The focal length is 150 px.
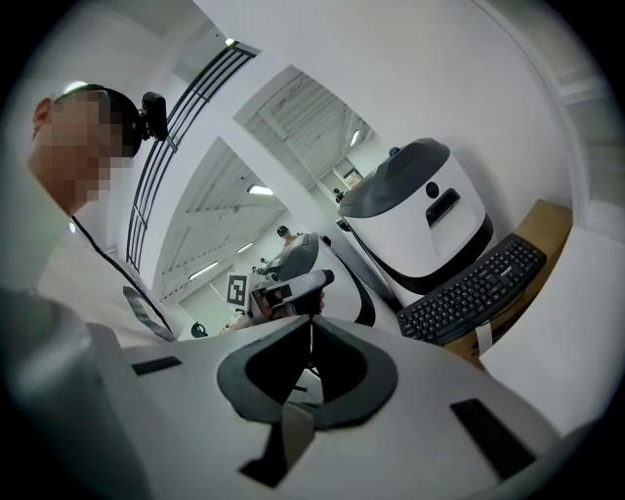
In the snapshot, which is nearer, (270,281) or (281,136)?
(270,281)

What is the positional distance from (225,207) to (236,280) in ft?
10.905

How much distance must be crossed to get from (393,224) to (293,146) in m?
2.900

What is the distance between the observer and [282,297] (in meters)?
0.239

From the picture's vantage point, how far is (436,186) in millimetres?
379

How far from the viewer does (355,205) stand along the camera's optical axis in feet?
1.800

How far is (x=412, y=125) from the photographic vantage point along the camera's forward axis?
0.585 metres

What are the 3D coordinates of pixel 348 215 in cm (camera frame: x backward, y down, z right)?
(-61.0, -14.3, 14.6)

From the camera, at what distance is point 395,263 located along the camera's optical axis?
0.529 metres

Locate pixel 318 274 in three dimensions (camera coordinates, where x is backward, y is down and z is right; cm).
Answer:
(-23.0, 4.1, 0.8)

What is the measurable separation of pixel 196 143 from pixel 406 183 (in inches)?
76.46

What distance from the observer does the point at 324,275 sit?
0.754ft

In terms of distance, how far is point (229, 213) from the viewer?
296.8 centimetres

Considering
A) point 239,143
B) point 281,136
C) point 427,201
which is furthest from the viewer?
point 281,136

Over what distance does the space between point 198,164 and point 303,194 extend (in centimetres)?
123.0

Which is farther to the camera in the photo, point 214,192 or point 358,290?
point 214,192

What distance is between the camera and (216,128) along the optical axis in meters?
1.071
